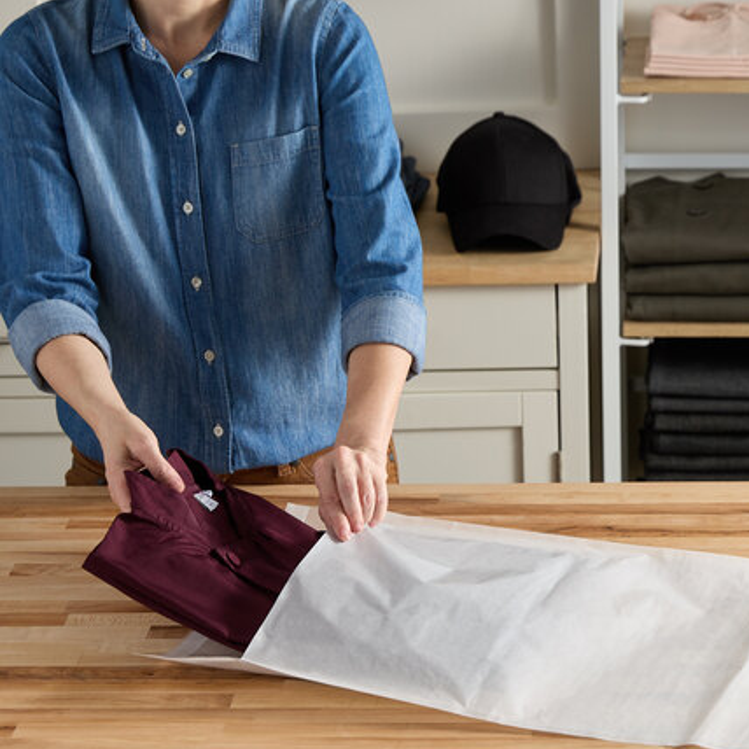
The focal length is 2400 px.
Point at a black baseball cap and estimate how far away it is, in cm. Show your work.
Position in the image: (506, 186)
Edges: (438, 170), (578, 202)
Apparent size = √((578 - 438)² + (202 - 170)²) = 144 px
Physical size ≈ 19.9 cm
Depth = focal length × physical size / apparent size = 2400 × 19.9 / 144 = 331.7 cm
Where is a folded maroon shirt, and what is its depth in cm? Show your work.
Position in the image: (202, 552)
Edges: (107, 532), (291, 573)
Apparent size = √((291 - 107)² + (573 - 532)²) = 189 px
Physical size ≈ 17.2 cm
Depth = focal length × physical size / apparent size = 2400 × 17.2 / 189 = 218.4 cm
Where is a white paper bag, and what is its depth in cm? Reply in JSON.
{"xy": [622, 639], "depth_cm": 213.7}
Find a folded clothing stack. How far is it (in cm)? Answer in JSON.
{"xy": [727, 249], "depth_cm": 339.2}
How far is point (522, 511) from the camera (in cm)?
237.8
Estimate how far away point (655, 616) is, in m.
2.167
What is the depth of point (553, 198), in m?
3.334
